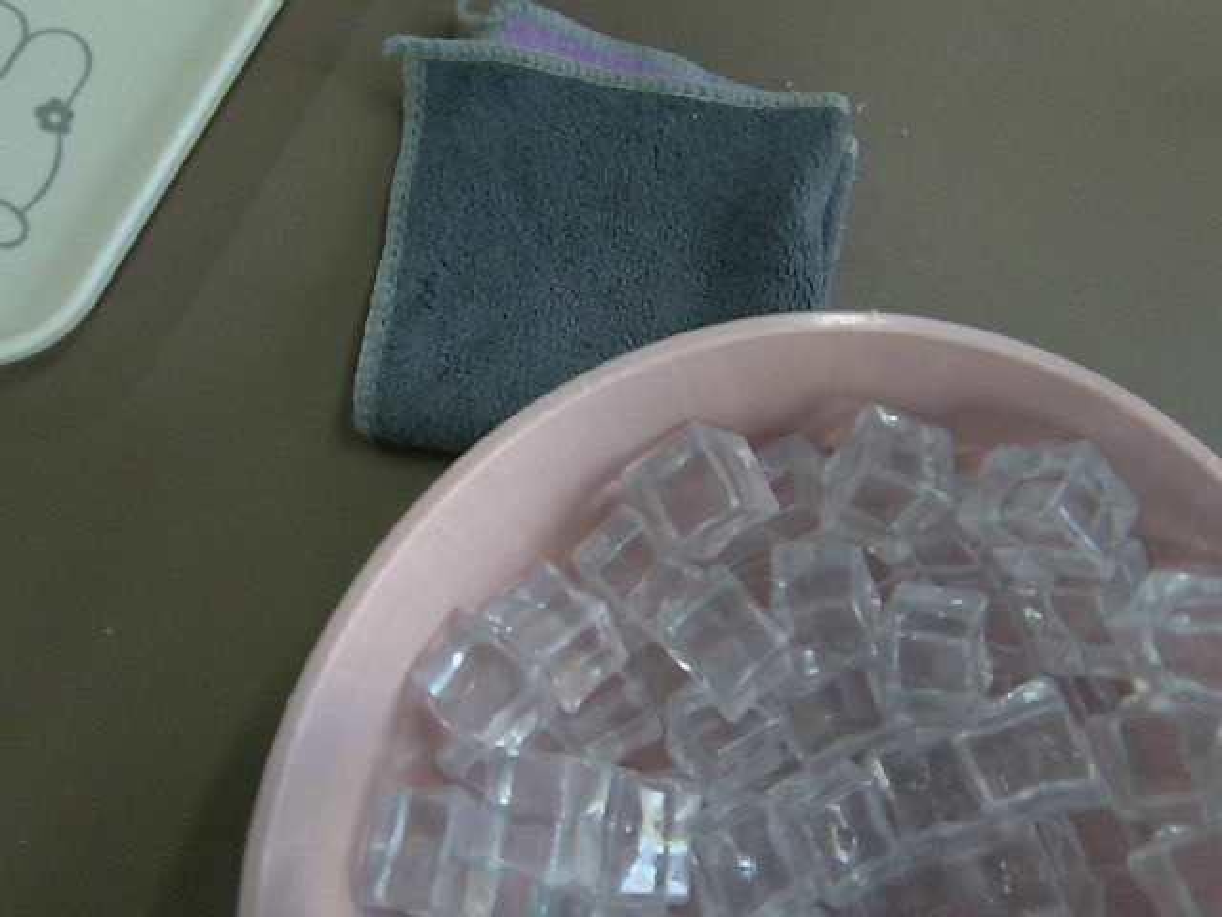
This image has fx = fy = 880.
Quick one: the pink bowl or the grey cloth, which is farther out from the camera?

the grey cloth

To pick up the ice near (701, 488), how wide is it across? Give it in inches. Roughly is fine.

around 1 inch

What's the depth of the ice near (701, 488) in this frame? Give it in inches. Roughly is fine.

around 7 inches

